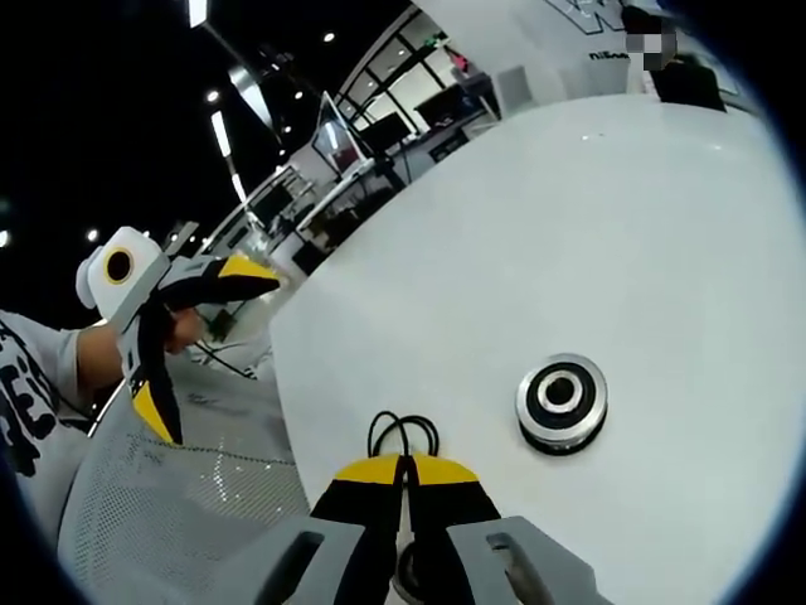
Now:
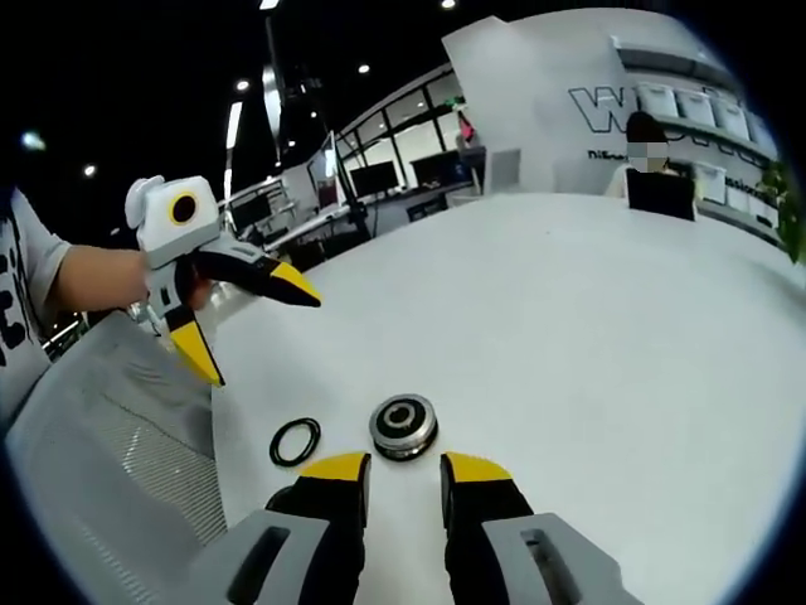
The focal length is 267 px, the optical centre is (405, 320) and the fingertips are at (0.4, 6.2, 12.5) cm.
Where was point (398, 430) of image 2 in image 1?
[564, 417]
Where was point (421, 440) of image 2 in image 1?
[592, 429]
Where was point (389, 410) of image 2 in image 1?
[542, 385]
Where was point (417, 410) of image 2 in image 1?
[584, 384]
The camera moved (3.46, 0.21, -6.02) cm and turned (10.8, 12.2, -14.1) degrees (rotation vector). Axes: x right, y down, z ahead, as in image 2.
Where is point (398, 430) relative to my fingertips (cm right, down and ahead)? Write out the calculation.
In image 1: (564, 417)
Lens distortion: too large to triangulate
Depth by eye ≈ 14.9 cm
Right of the camera ≈ -0.4 cm
Down from the camera ≈ 6.5 cm
Offset = (right, down, depth) − fingertips = (-0.4, 6.5, 14.9) − (0.4, 6.2, 12.5) = (-0.8, 0.3, 2.4) cm
Is that point where the fingertips would close? no
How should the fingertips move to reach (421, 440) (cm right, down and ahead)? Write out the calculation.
In image 1: (592, 429)
Lens distortion: too large to triangulate
Depth by eye ≈ 14.4 cm
Right of the camera ≈ 0.9 cm
Down from the camera ≈ 7.0 cm
Offset = (right, down, depth) − fingertips = (0.9, 7.0, 14.4) − (0.4, 6.2, 12.5) = (0.5, 0.8, 1.9) cm
Is that point where the fingertips would close? no
